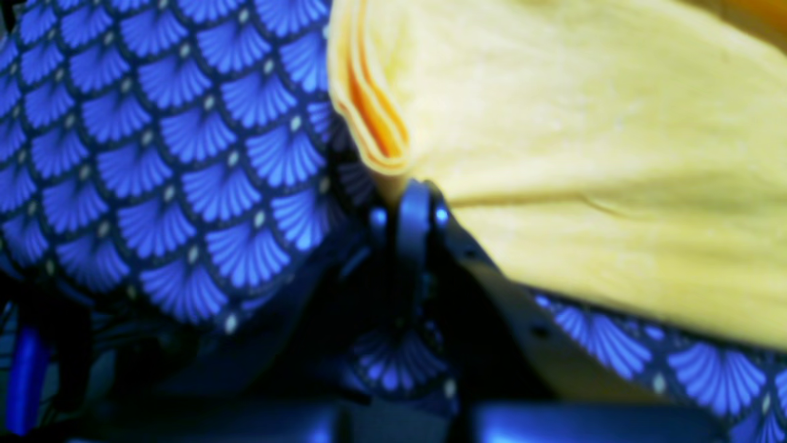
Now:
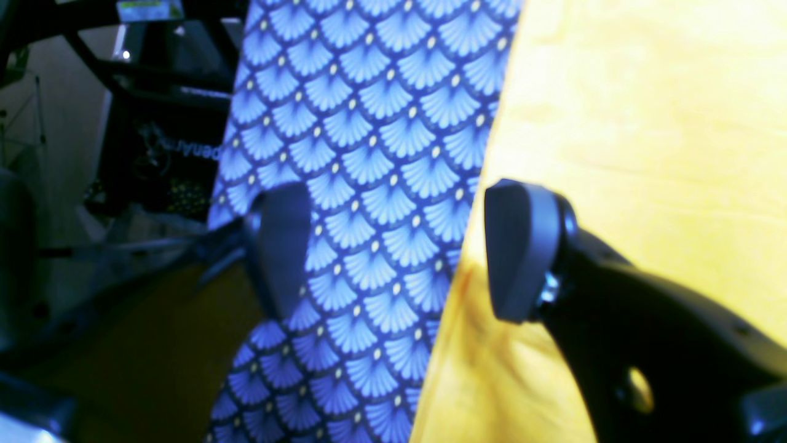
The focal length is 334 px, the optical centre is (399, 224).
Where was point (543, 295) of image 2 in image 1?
moved
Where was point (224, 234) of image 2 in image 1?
on the gripper
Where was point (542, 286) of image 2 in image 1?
moved
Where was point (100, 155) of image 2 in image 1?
out of view
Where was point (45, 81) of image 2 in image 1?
out of view
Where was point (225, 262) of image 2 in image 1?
on the gripper
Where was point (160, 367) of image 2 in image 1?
on the gripper
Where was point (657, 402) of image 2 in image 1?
on the gripper
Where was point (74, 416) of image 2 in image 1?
on the gripper
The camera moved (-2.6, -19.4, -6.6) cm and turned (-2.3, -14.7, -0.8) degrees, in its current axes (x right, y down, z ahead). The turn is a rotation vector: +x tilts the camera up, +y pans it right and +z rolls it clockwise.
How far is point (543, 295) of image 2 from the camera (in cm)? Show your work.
Same point in image 1: it moved, so can't triangulate
Estimated depth ~ 8.0 cm
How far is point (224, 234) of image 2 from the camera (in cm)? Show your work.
Same point in image 1: it moves with the camera, so can't triangulate
Estimated depth ~ 8.0 cm
